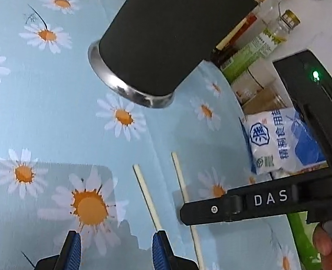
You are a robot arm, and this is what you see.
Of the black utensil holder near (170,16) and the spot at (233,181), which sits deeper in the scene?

spot at (233,181)

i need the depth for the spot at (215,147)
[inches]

12.7

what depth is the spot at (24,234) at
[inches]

5.0

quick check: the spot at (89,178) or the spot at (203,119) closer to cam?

spot at (89,178)

